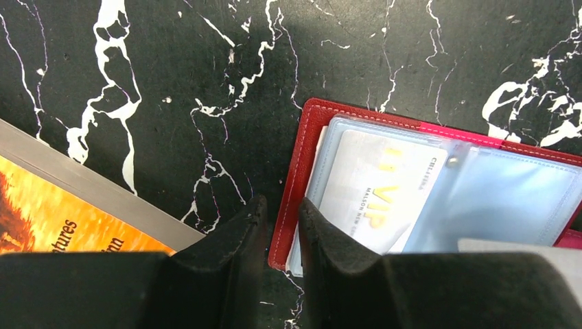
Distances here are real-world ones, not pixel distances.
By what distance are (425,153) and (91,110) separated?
16.7 cm

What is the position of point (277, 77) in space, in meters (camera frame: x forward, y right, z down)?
(0.140, -0.004, -0.043)

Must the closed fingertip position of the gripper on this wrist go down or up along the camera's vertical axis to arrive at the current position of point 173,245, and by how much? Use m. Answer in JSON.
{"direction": "down", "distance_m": 0.023}

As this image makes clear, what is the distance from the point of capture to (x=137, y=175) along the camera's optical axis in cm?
16.2

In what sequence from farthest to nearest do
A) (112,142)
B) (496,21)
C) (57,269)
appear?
(112,142), (496,21), (57,269)

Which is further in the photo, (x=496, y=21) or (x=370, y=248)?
(x=370, y=248)

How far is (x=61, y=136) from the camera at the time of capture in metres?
0.15

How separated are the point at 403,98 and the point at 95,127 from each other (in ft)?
0.51

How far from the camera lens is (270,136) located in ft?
0.50

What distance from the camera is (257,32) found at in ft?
0.43

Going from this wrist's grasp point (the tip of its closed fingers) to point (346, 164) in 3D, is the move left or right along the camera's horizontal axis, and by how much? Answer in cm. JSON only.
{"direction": "right", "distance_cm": 3.2}

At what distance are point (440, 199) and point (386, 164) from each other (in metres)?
0.04

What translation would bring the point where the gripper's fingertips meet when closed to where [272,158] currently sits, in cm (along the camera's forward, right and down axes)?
(0.7, -0.5, -2.2)

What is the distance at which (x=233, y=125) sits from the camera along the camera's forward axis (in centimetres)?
15.0

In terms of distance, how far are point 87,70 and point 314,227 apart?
5.14 inches

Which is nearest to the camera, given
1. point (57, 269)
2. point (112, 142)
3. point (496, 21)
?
point (57, 269)

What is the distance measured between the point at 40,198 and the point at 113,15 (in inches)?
3.74

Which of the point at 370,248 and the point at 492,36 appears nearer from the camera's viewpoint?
the point at 492,36

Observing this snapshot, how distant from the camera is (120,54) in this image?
5.40 inches

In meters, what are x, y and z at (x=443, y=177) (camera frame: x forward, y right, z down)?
(0.149, 0.079, 0.005)

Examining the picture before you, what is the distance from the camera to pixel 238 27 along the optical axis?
13.2cm

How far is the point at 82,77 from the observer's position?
0.464ft

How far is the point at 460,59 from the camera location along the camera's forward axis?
13.5 centimetres

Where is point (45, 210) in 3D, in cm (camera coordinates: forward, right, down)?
(14.7, -12.0, 2.1)

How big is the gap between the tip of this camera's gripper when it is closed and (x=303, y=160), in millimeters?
25

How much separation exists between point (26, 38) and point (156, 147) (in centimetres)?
7.4
